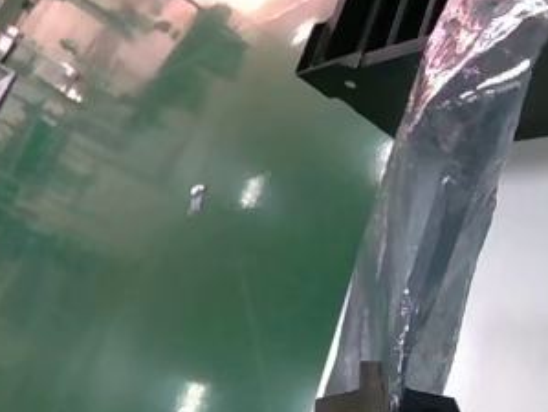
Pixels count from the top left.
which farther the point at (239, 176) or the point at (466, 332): point at (239, 176)
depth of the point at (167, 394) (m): 2.58
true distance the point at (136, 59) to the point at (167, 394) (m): 2.47
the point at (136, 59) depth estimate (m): 4.46
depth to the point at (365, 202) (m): 2.24
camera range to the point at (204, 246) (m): 2.85
